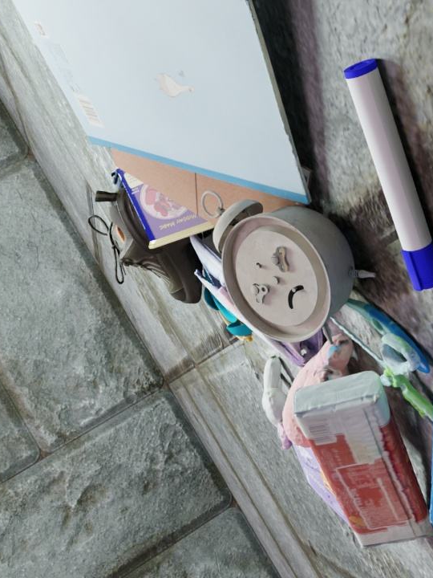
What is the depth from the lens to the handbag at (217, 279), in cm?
76.9
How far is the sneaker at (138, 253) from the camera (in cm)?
93.2
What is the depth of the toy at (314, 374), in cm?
68.8
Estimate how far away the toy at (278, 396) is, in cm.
96.2
